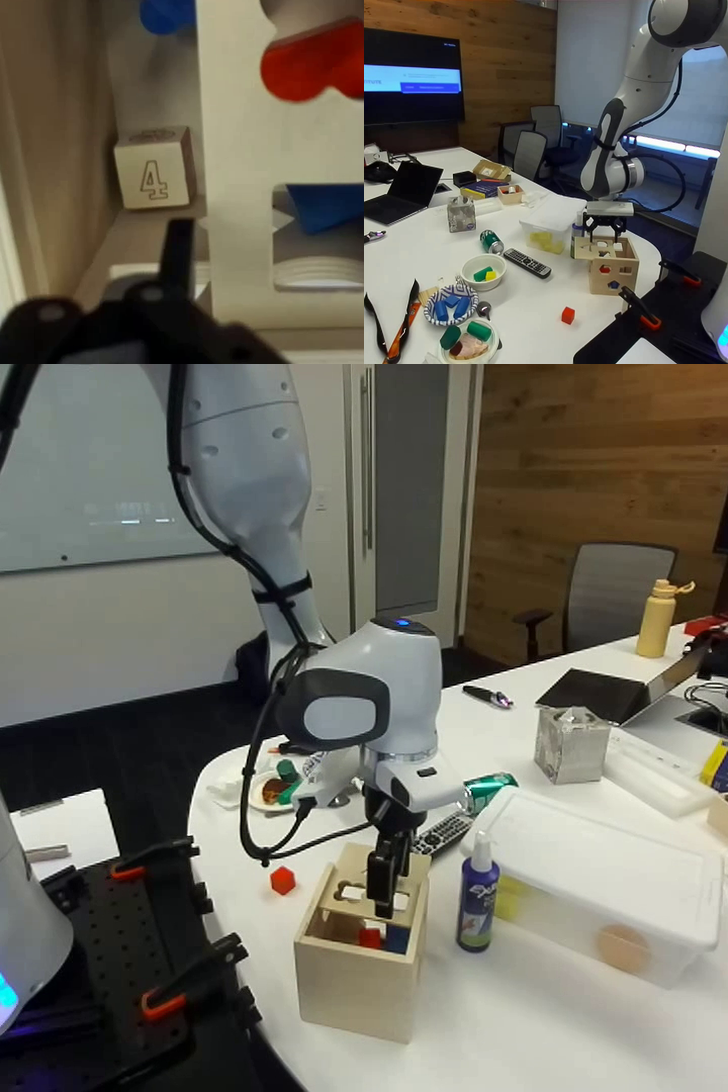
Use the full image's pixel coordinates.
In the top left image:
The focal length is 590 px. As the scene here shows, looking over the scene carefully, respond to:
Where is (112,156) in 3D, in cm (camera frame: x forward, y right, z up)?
(27.8, -3.2, 1.2)

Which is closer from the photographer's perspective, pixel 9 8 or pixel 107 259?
pixel 9 8

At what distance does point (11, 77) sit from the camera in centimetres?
16.9

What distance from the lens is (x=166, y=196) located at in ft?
0.904

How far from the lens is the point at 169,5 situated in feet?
0.751

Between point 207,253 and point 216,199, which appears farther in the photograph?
point 207,253

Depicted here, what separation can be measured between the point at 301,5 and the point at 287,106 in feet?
0.402

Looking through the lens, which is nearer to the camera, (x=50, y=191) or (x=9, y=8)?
(x=9, y=8)

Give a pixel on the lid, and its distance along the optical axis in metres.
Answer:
(329, 137), 0.163 metres

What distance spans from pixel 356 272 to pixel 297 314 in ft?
0.080

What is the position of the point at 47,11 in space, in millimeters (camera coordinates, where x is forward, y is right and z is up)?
(205, -45, 58)

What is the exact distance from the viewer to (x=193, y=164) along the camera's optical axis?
0.956 feet

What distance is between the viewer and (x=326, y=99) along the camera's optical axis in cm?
16.0

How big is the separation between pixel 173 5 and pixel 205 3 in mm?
78

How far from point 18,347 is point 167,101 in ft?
0.653

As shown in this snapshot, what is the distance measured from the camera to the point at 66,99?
0.218 metres

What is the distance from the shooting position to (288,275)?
0.614ft

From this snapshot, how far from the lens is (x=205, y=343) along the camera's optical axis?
9.6 centimetres
